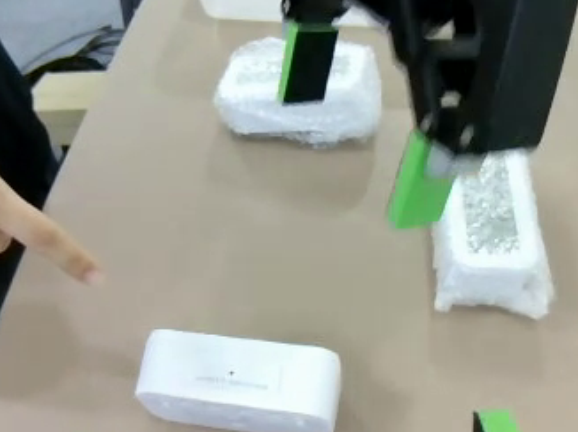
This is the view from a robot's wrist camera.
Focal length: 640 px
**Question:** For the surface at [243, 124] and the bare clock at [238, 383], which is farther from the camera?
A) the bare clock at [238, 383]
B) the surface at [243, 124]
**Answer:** B)

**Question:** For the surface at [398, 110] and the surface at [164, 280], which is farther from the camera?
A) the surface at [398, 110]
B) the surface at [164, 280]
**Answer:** A)

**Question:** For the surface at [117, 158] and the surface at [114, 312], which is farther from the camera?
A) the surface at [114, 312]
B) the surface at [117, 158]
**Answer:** B)

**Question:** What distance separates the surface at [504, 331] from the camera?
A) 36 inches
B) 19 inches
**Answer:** B)

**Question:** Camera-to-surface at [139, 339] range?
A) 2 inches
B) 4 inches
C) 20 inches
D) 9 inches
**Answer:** C)

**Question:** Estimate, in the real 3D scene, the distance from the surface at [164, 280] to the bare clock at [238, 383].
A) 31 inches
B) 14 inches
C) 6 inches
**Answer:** C)

